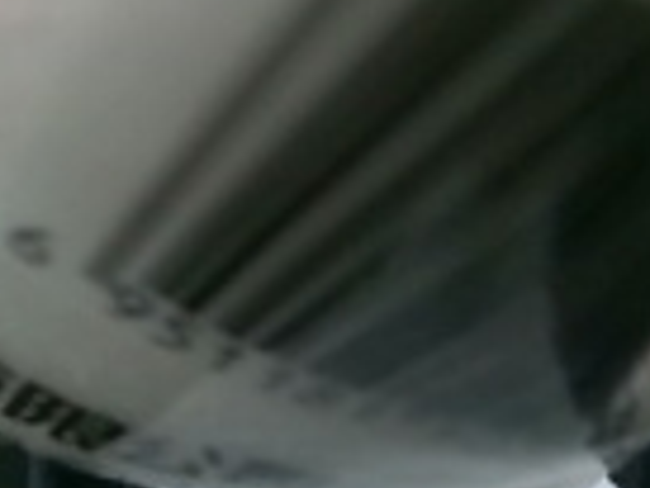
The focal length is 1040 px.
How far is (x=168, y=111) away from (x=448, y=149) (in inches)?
0.53

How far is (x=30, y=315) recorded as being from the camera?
2.14 inches

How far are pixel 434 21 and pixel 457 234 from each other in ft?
0.041

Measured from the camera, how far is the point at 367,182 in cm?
5.0

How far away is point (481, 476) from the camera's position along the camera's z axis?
7.1 cm

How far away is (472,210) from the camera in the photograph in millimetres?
52

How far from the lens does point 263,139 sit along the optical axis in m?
0.049

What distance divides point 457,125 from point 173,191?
0.046 feet

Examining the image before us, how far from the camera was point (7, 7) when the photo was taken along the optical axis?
4.6cm

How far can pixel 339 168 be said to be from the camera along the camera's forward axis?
50mm

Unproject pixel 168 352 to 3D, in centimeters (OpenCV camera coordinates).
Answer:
(-0.9, 0.6, 5.7)

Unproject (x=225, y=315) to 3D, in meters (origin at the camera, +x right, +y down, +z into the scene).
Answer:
(-0.005, 0.004, 0.055)

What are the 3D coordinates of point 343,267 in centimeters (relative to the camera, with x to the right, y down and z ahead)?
(0.1, 0.1, 5.4)

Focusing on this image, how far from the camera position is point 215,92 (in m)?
0.047

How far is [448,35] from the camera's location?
0.046 meters
